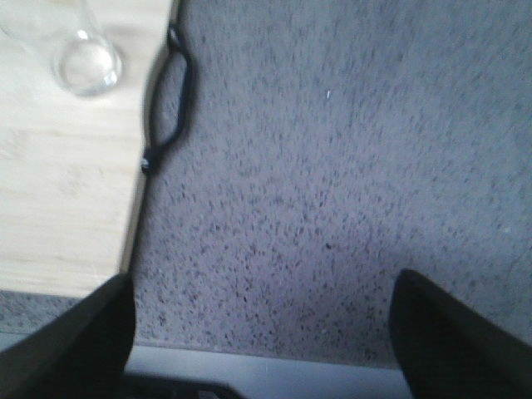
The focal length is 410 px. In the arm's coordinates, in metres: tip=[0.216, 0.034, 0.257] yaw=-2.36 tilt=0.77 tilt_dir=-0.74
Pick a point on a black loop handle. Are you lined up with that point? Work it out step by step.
Black loop handle: pixel (170, 91)
Spot straight below the gripper: (283, 335)
Offset right in the image ≈ -0.075 m
Offset up in the image ≈ 0.170 m
Image right, in the arm's axes = (cos(yaw), sin(yaw)) = (cos(-2.36), sin(-2.36)) = (-0.710, -0.704)
Image up, in the arm's axes = (-sin(yaw), cos(yaw)) = (0.704, -0.710)
Move = offset right · image right + offset up · image up = -0.075 · (-0.710, -0.704) + 0.170 · (0.704, -0.710) = (0.173, -0.068) m
Target = tip + move = (0.216, 0.034) + (0.173, -0.068) = (0.389, -0.034) m
Length of the move = √(0.173² + (-0.068)²) = 0.186 m
Lined up (within 0.02 m)? 0.186 ≥ 0.02, so no
